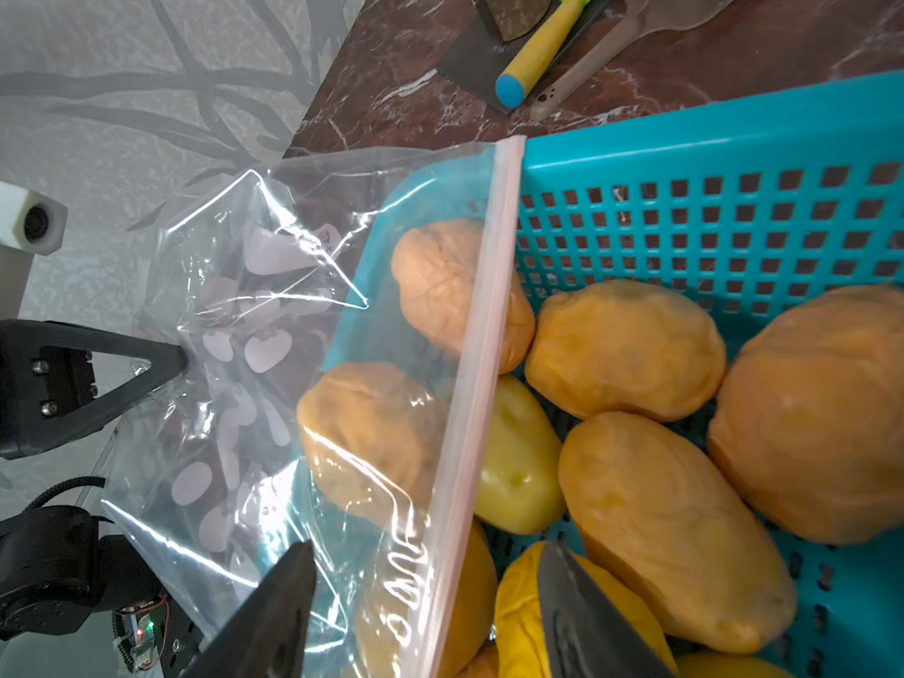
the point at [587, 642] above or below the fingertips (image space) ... below
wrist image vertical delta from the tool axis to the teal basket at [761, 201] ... up 6.9 cm
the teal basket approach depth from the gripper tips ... 8.4 cm
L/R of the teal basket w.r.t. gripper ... right
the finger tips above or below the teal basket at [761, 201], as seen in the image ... below
